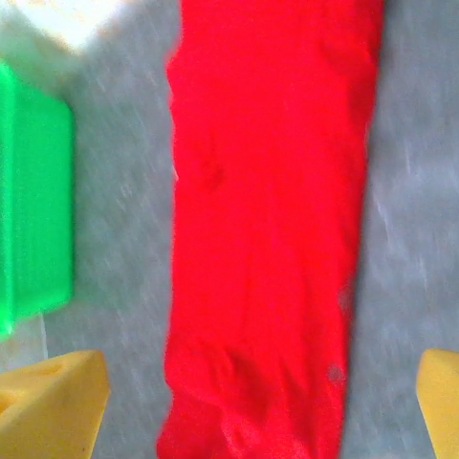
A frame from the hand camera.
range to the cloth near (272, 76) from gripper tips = 0.274 metres.
